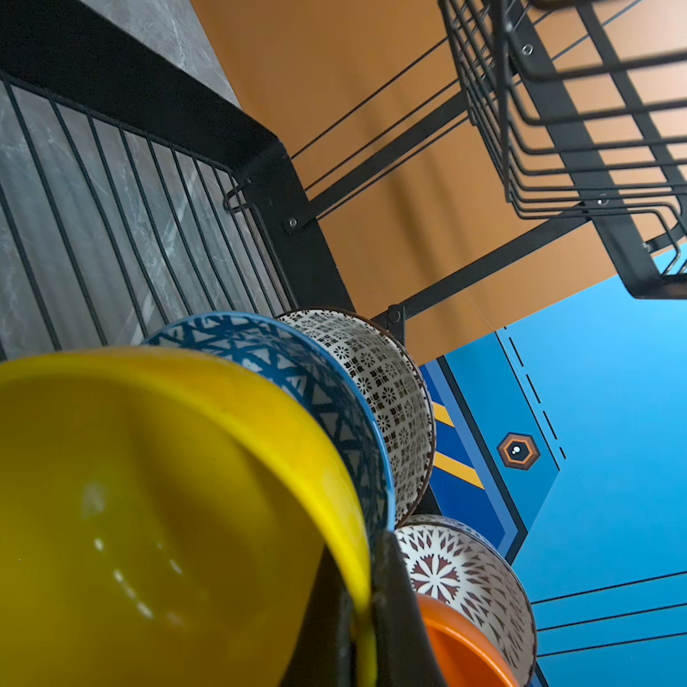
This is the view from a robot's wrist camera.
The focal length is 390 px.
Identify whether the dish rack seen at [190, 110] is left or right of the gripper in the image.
Left.

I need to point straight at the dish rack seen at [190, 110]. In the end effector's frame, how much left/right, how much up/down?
Left by 0.120 m, then up by 0.098 m.

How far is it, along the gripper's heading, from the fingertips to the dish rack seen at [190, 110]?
~0.220 m.

